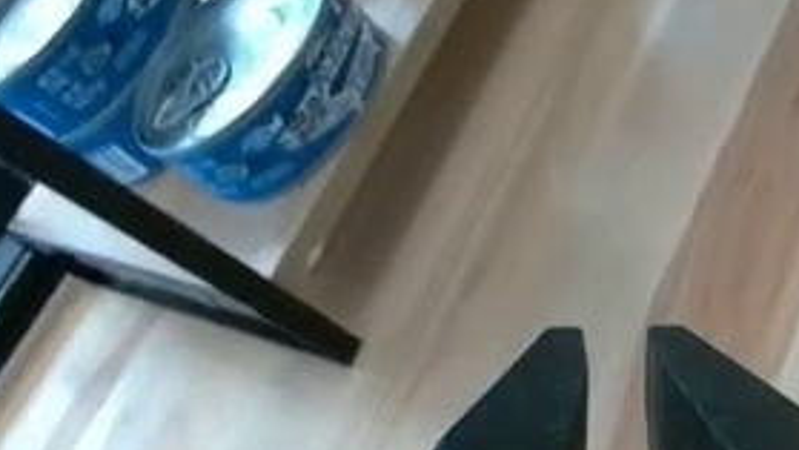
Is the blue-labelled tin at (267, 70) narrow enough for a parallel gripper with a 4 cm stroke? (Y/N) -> N
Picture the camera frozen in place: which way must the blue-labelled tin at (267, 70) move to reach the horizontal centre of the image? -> right
